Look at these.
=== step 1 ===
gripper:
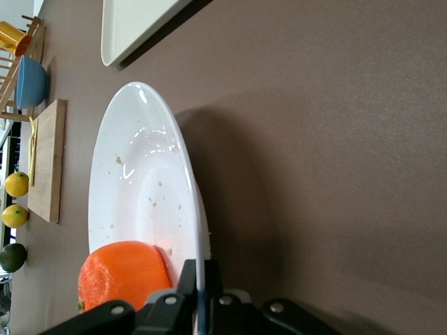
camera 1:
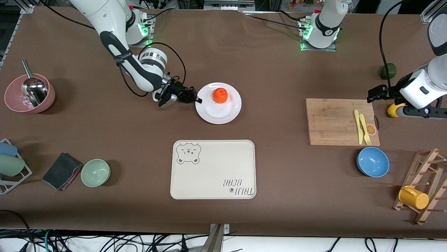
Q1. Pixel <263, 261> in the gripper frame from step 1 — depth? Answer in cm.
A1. 16.6cm.

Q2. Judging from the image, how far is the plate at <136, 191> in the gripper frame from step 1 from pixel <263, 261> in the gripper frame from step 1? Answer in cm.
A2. 14.0cm.

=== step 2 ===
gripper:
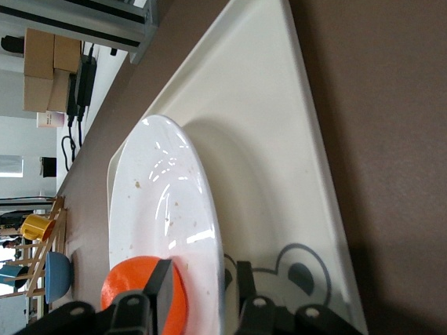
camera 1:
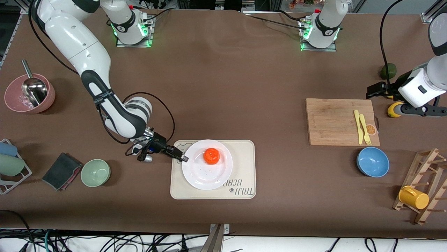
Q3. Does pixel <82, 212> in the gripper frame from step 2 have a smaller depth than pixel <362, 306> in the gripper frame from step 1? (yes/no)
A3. No.

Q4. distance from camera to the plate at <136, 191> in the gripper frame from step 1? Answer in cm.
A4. 26.2cm.

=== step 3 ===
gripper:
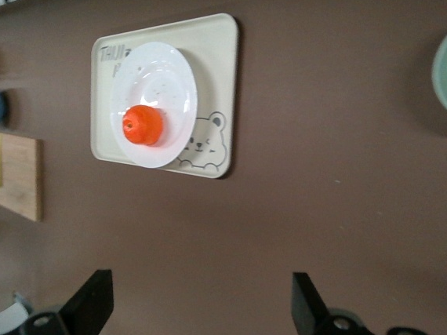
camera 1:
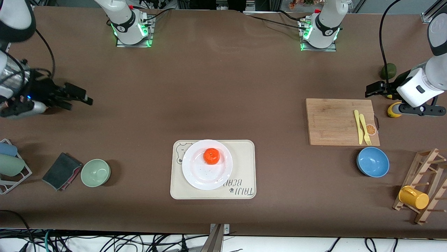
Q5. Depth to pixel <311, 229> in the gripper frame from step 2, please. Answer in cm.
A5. 15.0cm.

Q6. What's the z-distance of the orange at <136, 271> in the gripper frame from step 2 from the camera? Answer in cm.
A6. 22.4cm.

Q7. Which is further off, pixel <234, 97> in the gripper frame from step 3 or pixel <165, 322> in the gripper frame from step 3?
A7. Pixel <165, 322> in the gripper frame from step 3.

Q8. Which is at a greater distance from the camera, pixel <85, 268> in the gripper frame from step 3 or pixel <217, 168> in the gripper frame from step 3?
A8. Pixel <85, 268> in the gripper frame from step 3.

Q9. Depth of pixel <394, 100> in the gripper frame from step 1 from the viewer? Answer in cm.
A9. 11.9cm.

